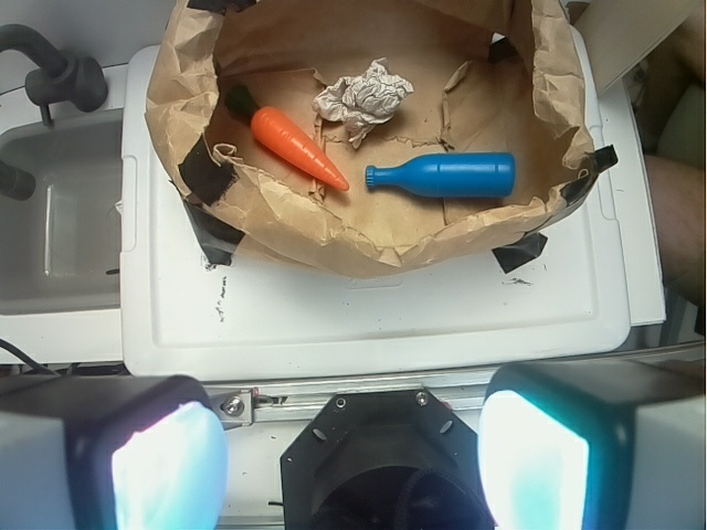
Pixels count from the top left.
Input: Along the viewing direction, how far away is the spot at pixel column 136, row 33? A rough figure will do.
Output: 0.30 m
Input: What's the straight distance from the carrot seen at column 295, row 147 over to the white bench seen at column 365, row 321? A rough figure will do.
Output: 0.14 m
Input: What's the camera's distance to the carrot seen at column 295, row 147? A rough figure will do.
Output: 0.27 m
